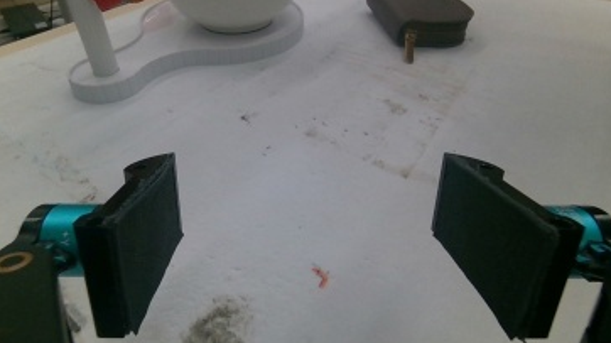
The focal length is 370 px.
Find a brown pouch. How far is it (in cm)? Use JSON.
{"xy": [422, 16], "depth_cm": 35.3}
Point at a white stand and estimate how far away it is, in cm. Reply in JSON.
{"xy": [174, 44], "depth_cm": 33.3}
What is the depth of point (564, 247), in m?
0.07
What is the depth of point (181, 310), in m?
0.16
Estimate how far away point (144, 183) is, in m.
0.08
